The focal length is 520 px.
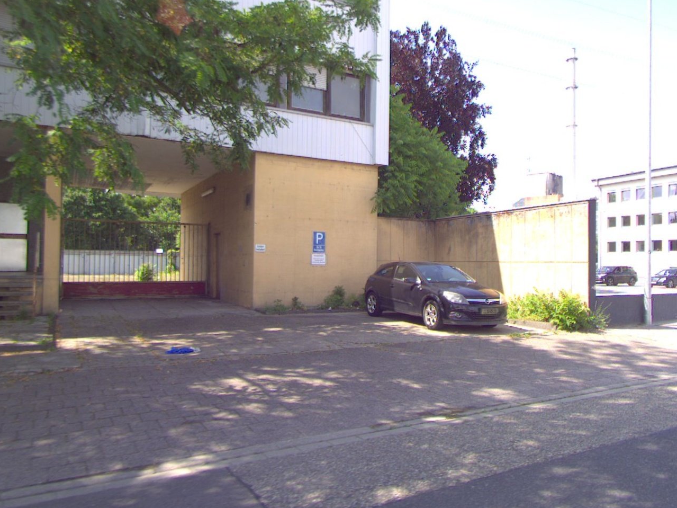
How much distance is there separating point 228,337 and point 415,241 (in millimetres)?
8962

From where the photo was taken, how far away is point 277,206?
1459 cm

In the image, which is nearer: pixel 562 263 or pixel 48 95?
pixel 48 95

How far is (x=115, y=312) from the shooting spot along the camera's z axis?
42.2ft

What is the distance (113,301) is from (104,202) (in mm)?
67736

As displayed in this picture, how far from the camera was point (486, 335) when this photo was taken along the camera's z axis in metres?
10.6

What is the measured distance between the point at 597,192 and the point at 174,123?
67156 millimetres

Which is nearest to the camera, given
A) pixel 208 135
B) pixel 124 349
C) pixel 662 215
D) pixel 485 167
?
pixel 124 349

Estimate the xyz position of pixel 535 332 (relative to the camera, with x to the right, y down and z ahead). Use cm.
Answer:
(426, 162, 1114)

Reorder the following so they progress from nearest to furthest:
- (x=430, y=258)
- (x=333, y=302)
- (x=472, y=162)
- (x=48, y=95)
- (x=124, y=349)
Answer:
1. (x=48, y=95)
2. (x=124, y=349)
3. (x=333, y=302)
4. (x=430, y=258)
5. (x=472, y=162)

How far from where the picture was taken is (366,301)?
13.5m

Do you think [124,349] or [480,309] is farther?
[480,309]

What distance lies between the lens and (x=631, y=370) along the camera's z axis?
798 cm

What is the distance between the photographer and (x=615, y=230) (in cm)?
6426

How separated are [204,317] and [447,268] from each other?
745 cm

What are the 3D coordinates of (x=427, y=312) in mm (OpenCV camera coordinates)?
(1905, 1185, 11049)

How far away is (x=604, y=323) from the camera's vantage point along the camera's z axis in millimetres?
12034

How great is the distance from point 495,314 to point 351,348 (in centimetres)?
358

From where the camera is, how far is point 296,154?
14.7 metres

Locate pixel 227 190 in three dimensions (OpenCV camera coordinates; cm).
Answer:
(-340, -187, 1611)

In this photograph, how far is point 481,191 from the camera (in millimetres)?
30955

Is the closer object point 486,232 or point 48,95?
point 48,95

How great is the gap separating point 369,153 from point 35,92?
39.9 feet
